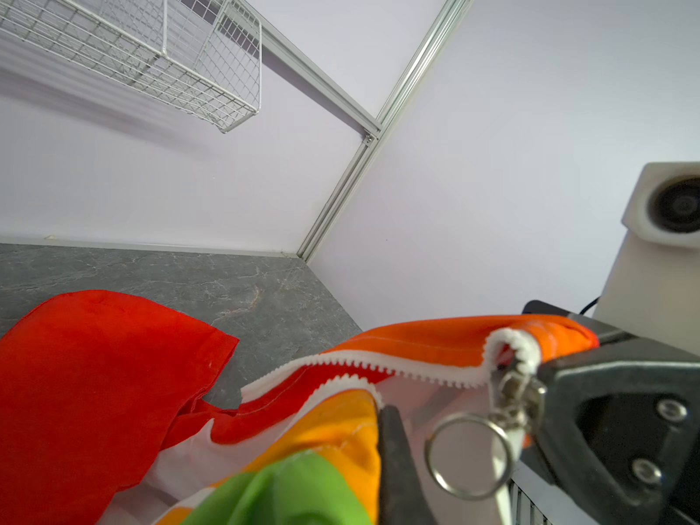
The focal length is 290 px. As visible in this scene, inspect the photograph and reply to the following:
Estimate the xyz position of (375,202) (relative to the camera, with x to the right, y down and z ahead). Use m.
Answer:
(0.074, -0.154, 0.798)

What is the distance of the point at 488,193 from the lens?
2.121 ft

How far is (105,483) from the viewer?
26.4 cm

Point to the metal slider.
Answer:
(518, 399)

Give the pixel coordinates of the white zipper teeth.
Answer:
(397, 368)

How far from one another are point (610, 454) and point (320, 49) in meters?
0.637

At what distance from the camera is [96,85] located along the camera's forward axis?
0.393 metres

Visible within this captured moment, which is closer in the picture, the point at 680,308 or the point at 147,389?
the point at 680,308

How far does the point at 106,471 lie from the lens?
0.271 metres

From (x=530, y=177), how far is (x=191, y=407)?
70.1cm

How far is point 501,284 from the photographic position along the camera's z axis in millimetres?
626

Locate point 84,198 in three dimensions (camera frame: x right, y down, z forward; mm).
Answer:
(-388, -88, 459)

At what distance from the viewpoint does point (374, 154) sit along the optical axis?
803 millimetres

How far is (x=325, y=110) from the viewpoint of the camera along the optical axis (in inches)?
25.35

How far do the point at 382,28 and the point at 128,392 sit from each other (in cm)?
71.6

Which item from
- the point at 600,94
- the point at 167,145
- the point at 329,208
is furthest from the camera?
the point at 329,208

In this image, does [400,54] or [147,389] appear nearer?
[147,389]

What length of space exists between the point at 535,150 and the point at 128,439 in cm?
77.8

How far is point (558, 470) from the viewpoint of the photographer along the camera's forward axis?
87 millimetres
